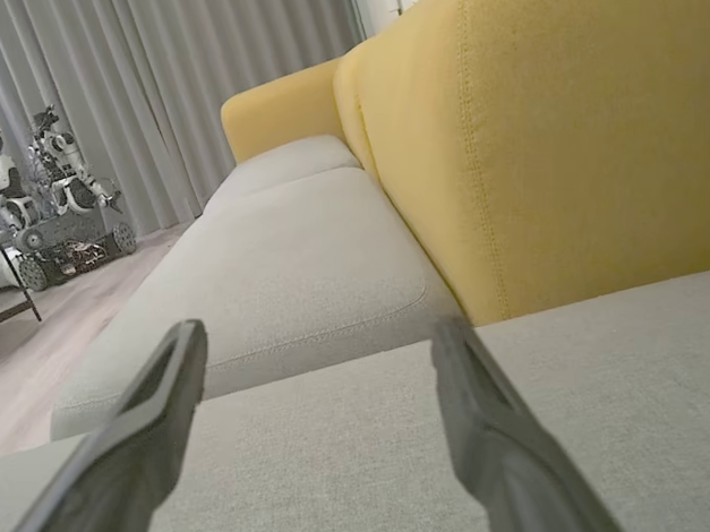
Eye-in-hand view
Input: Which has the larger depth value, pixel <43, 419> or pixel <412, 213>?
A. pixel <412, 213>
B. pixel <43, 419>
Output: B
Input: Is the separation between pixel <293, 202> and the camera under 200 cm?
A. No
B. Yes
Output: B
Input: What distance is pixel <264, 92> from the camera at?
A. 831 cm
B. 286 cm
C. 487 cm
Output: B
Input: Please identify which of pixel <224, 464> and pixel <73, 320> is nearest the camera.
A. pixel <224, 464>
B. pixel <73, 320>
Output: A
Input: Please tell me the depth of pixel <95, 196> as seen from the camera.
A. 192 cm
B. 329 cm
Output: B
